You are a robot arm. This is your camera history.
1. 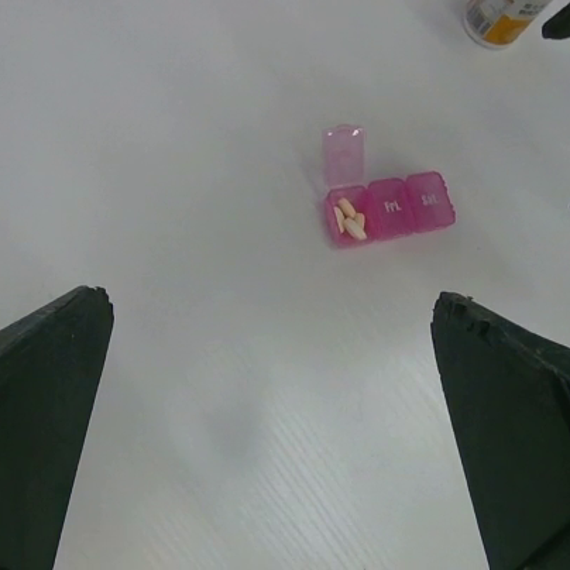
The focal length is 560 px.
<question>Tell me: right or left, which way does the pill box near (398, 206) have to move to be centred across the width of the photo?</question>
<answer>Left.</answer>
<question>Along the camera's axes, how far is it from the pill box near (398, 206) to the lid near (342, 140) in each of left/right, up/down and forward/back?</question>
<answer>3.9cm left, 4.2cm up, 1.4cm back.</answer>
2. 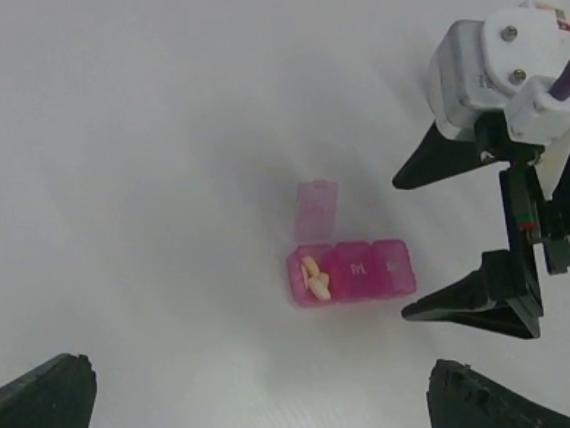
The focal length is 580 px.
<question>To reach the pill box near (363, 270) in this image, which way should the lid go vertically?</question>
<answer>Down.</answer>
